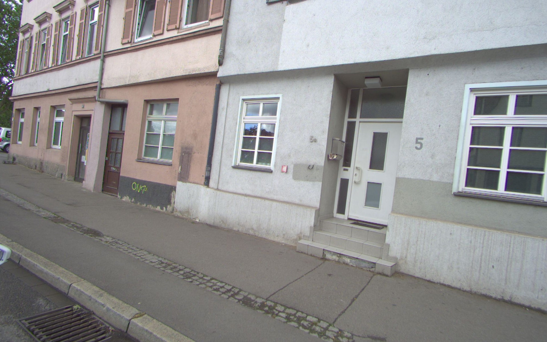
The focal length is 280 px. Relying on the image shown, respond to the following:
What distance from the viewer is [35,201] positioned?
7.19m

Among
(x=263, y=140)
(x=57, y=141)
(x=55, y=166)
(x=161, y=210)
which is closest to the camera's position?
(x=263, y=140)

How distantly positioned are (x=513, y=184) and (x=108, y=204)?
363 inches

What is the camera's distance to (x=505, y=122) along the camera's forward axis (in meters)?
4.22

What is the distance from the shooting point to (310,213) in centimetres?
552

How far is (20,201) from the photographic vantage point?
709 centimetres

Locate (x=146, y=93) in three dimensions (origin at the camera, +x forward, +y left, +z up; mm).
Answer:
(8598, 3921, 2503)

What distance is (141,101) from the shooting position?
8.73 metres

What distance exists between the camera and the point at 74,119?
1106 cm

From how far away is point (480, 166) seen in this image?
4353mm

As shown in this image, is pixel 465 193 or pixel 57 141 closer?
pixel 465 193

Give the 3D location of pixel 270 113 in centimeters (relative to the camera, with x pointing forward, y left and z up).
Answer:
(684, 11, 152)

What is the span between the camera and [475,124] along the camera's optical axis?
4.43 m

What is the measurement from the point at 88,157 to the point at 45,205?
354 centimetres

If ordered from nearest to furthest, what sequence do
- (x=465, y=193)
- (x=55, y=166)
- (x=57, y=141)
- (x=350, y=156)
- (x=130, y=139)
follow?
(x=465, y=193) < (x=350, y=156) < (x=130, y=139) < (x=55, y=166) < (x=57, y=141)

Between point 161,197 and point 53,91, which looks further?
point 53,91

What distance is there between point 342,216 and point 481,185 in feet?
8.68

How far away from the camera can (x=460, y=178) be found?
14.5 feet

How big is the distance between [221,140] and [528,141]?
5873mm

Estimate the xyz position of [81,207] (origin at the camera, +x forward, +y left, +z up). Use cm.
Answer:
(733, 505, -73)

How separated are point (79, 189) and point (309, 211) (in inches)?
339

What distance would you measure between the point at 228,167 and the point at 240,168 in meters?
0.45

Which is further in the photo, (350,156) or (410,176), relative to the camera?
(350,156)
